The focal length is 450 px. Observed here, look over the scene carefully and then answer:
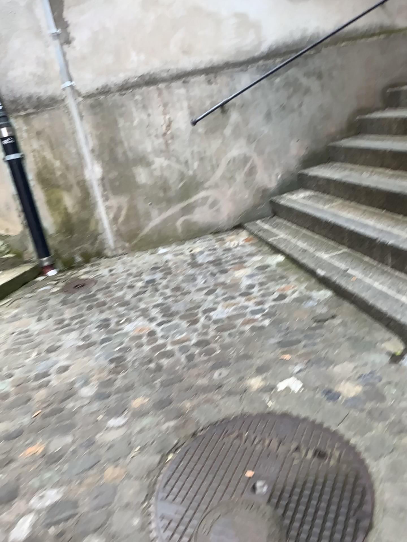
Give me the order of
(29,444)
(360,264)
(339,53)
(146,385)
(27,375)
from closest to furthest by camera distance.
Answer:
(29,444) → (146,385) → (27,375) → (360,264) → (339,53)

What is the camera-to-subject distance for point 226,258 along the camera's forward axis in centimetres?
325

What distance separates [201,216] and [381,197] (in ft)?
5.20

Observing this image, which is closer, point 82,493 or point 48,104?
point 82,493

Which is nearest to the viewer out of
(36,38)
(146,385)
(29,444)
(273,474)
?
(273,474)

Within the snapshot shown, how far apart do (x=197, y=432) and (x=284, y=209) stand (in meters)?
2.41

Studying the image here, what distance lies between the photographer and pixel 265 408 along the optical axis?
178 centimetres

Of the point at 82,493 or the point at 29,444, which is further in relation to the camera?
the point at 29,444

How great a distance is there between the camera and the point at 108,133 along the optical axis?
3.69 meters

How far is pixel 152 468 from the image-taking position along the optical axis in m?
1.60

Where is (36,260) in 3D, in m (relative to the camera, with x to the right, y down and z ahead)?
(-1.40, -0.04, 3.79)

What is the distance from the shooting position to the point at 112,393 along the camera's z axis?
205cm

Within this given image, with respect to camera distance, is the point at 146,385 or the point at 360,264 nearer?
the point at 146,385

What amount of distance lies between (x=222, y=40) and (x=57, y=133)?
1.55m

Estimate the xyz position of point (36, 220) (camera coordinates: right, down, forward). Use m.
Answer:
(-1.37, -0.37, 3.73)

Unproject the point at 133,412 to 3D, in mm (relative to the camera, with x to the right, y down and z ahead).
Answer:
(-289, 621, 1895)

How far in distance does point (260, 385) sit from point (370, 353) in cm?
50

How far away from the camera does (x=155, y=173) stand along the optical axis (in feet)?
12.6

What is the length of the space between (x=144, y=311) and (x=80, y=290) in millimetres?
694

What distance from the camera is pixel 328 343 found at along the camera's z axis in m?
2.09

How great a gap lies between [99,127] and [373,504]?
10.7 ft

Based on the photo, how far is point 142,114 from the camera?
371 centimetres

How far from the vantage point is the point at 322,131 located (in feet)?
13.1
